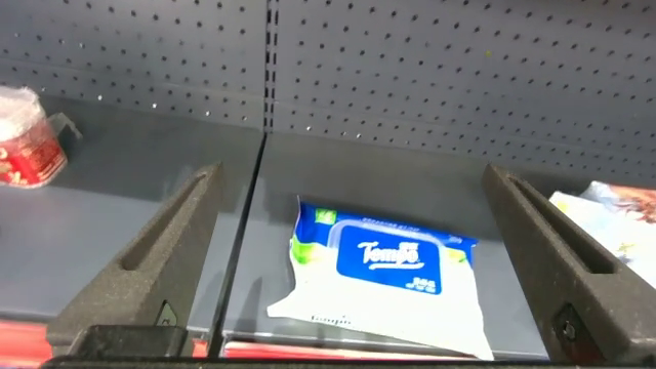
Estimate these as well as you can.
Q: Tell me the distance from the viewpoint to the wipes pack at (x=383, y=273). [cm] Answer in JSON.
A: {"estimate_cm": 29.8}
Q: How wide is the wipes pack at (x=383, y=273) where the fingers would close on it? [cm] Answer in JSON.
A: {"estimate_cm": 10.9}
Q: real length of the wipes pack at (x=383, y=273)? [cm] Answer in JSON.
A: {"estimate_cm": 17.7}
